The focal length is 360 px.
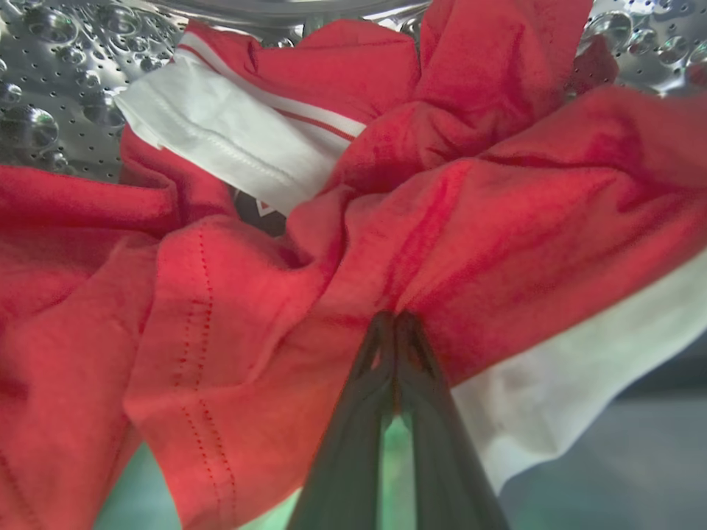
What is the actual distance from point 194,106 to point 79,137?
105 millimetres

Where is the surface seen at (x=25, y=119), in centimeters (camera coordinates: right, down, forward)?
(-18.5, -8.2, 21.5)

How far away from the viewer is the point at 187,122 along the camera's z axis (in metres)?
0.161

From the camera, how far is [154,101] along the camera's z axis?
0.164 metres

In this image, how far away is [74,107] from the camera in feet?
0.731

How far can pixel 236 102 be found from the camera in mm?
165

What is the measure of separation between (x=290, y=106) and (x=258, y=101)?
0.045 feet

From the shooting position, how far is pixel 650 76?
0.651 ft

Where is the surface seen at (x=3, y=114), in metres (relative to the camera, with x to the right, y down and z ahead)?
(-0.195, -0.084, 0.212)

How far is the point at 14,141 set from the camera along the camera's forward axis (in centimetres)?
21.1

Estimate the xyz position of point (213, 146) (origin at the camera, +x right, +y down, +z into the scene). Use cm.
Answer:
(-5.8, -5.0, 15.9)

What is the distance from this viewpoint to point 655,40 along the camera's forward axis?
19.4 cm

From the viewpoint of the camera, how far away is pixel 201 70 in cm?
16.8

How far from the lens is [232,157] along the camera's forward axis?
15.8 centimetres

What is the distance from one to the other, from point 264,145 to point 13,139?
161 mm
